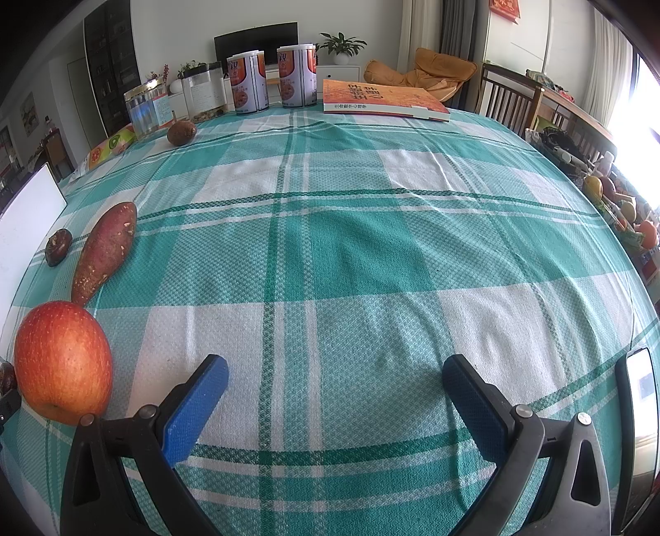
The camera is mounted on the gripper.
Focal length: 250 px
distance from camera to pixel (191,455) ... 0.081 m
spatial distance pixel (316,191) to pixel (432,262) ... 0.103 m
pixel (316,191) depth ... 0.188 m
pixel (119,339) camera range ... 0.112 m
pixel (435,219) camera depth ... 0.169 m
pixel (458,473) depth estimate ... 0.076 m
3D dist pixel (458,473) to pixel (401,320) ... 0.081 m
